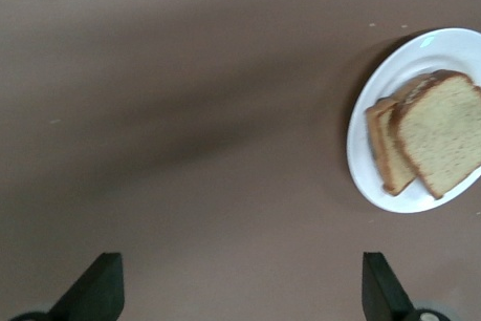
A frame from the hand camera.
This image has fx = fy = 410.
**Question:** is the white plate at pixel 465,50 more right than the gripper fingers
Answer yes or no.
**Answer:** yes

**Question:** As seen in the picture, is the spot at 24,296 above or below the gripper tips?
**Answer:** below

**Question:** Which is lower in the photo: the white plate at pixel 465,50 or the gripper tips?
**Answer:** the gripper tips

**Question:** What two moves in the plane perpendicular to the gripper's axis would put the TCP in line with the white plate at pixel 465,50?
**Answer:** right by 0.228m; up by 0.100m

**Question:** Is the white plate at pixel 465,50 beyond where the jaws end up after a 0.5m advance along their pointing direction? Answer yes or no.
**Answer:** no

